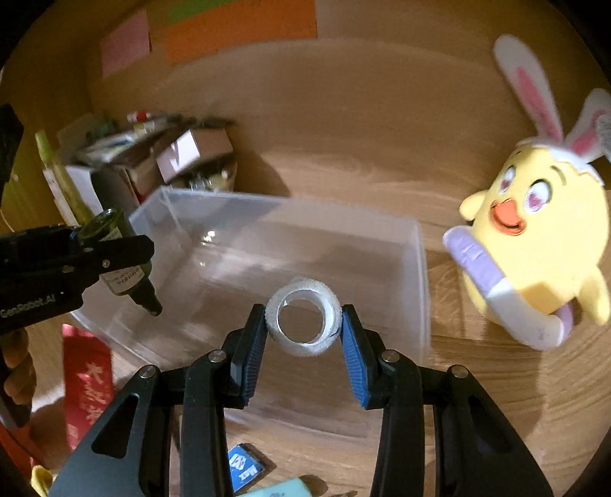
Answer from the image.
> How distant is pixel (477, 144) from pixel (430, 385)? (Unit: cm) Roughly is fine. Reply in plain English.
The distance is about 25 cm.
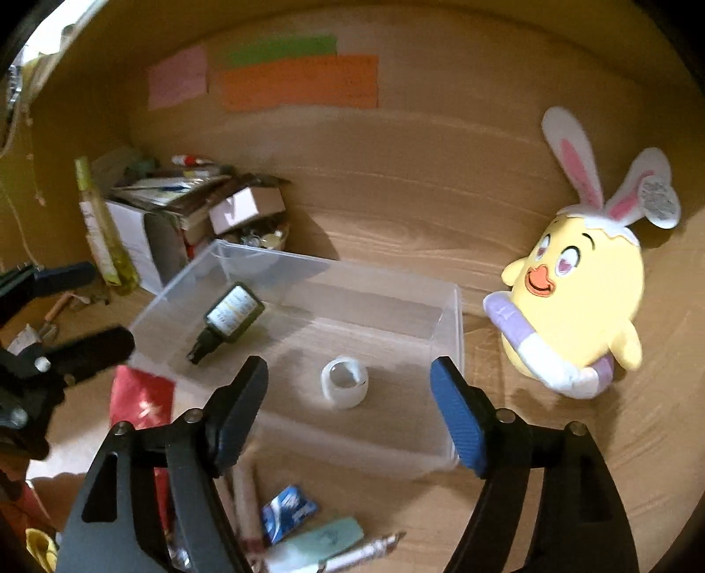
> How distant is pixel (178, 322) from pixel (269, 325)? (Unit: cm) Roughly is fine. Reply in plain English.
The distance is about 10 cm.
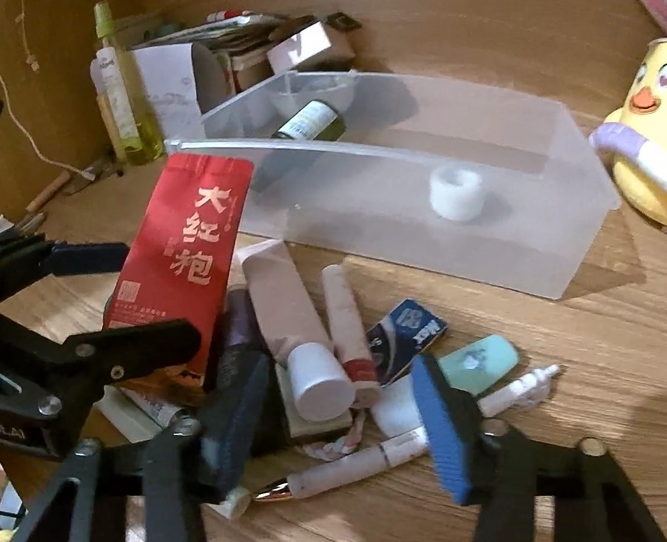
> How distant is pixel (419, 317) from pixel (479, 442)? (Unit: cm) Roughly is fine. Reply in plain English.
The distance is about 10 cm.
